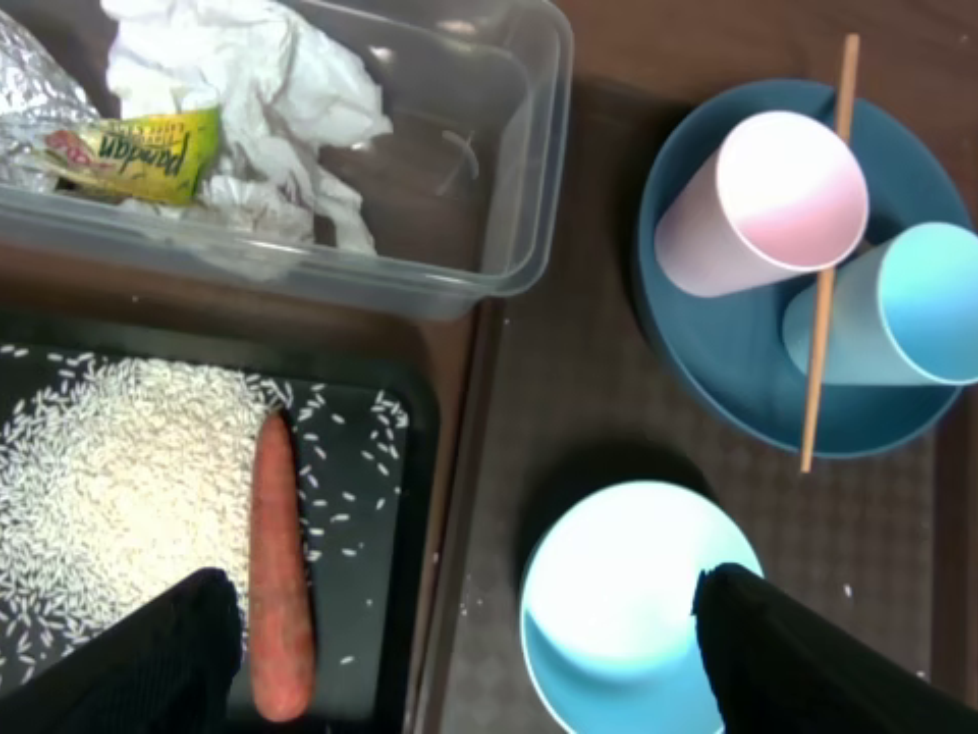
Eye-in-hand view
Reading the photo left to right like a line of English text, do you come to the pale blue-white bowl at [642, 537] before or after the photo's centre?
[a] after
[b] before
a
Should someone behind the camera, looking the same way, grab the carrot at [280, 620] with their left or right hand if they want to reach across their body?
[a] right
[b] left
a
